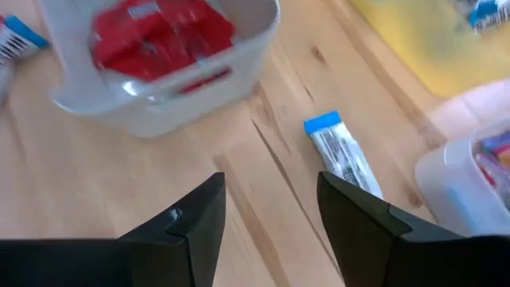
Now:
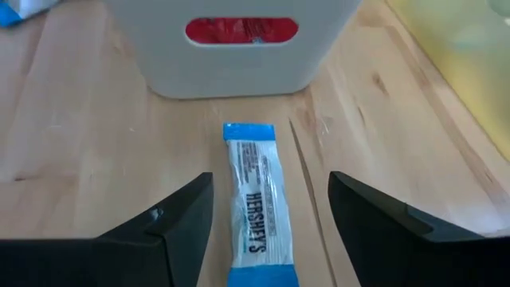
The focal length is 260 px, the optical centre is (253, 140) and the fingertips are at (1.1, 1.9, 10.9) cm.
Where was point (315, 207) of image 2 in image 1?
[295, 193]
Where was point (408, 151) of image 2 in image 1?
[352, 112]
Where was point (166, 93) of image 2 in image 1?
[147, 135]
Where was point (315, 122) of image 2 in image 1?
[272, 112]
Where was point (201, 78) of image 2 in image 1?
[170, 120]
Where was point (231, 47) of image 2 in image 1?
[187, 98]
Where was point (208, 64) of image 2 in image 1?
[173, 112]
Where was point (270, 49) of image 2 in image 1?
[217, 87]
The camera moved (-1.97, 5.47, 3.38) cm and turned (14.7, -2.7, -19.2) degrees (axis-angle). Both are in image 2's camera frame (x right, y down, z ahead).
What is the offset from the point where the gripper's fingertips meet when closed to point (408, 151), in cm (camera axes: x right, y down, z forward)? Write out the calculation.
Same point in image 1: (352, 112)
Lens distortion: small
With the camera's turn undone = (352, 112) rotated by (-14.7, 2.7, 19.2) degrees = (361, 216)
Shift in y = 216 - 151 = 65 px
Pixels from centre = 216 - 140 = 76 px
Depth = (focal length · move down - pixels from centre · move ahead) / shift = (260 · 5.47 - 76 · 3.38) / 65 = (1422.2 - 256.88) / 65 = 1165.32 / 65 = 17.9 cm
Right of the camera = (x - centre x) · depth / focal length = (408 - 253) · 17.9 / 260 = 10.7 cm
Down from the camera = (y - centre y) · depth / focal length = (151 - 140) · 17.9 / 260 = 0.8 cm
Offset = (right, down, depth) - fingertips = (10.7, 0.8, 17.9) - (1.1, 1.9, 10.9) = (9.6, -1.1, 7.0) cm
Between the fingers? no
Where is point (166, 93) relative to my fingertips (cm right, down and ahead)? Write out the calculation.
Same point in image 1: (147, 135)
Lens distortion: small
With the camera's turn undone = (147, 135) rotated by (-14.7, 2.7, 19.2) degrees = (156, 168)
Shift in y = 168 - 93 = 75 px
Pixels from centre = 168 - 140 = 28 px
Depth = (focal length · move down - pixels from centre · move ahead) / shift = (260 · 5.47 - 28 · 3.38) / 75 = (1422.2 - 94.64) / 75 = 1327.56 / 75 = 17.7 cm
Right of the camera = (x - centre x) · depth / focal length = (166 - 253) · 17.7 / 260 = -5.9 cm
Down from the camera = (y - centre y) · depth / focal length = (93 - 140) · 17.7 / 260 = -3.2 cm
Offset = (right, down, depth) - fingertips = (-5.9, -3.2, 17.7) - (1.1, 1.9, 10.9) = (-7.0, -5.1, 6.8) cm
Between the fingers? no
